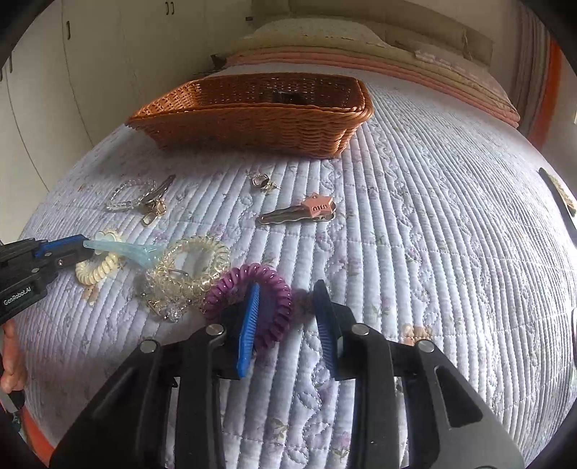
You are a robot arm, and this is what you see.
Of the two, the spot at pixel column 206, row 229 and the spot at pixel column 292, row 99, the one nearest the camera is the spot at pixel column 206, row 229.
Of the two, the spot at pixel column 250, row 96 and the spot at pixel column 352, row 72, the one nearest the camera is the spot at pixel column 250, row 96.
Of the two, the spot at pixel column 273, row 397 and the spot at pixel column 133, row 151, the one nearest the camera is the spot at pixel column 273, row 397.
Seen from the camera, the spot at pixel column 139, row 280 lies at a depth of 13.0 cm.
